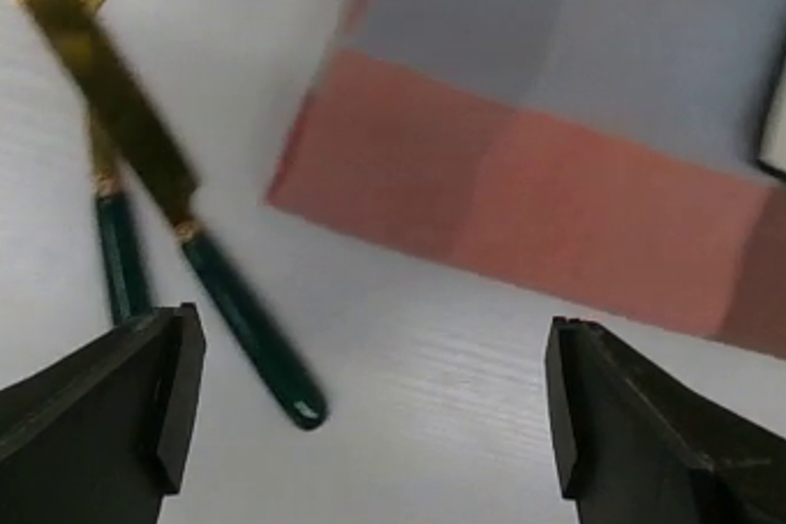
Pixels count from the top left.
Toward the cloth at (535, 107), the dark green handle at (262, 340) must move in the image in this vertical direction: up.
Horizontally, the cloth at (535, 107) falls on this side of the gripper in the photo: right
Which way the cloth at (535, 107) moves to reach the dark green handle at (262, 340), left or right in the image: left.
